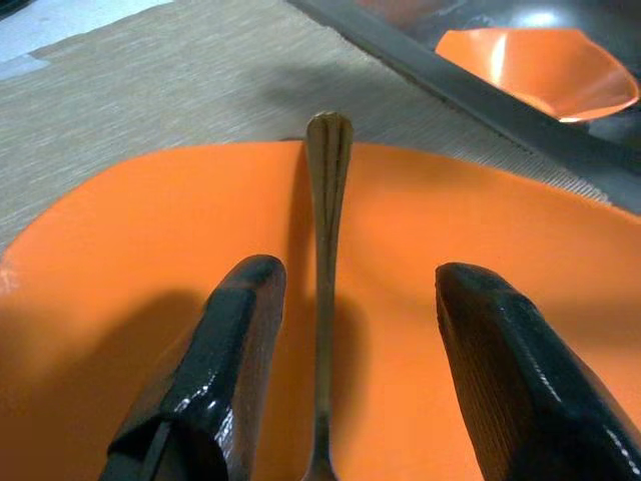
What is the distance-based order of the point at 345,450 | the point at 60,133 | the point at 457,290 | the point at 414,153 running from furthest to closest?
the point at 60,133 > the point at 414,153 > the point at 345,450 > the point at 457,290

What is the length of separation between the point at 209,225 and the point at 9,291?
6.8 centimetres

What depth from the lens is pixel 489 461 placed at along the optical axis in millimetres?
72

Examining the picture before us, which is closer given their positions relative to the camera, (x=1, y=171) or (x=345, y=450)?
(x=345, y=450)

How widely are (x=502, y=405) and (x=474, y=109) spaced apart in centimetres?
16.1

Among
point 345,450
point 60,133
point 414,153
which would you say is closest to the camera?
point 345,450

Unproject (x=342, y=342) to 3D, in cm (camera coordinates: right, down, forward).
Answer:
(0.7, 3.1, 12.7)

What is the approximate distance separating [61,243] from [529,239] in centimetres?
16.7

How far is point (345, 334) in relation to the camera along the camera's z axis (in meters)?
0.13

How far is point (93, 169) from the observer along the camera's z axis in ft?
0.60

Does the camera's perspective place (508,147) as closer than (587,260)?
No

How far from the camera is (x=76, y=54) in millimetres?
234

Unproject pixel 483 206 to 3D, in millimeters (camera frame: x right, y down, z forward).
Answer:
(61, -14, 150)

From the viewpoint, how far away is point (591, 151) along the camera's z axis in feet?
0.57

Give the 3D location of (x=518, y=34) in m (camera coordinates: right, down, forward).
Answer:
(0.234, -0.248, 0.472)

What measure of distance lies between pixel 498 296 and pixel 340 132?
105 millimetres

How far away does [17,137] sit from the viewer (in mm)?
196

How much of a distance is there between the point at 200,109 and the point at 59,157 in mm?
69

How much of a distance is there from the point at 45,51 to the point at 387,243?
0.778 ft

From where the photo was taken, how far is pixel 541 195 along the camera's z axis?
0.479 feet

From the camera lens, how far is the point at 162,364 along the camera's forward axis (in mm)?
65

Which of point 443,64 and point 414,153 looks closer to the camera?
point 414,153

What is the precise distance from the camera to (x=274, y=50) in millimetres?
229
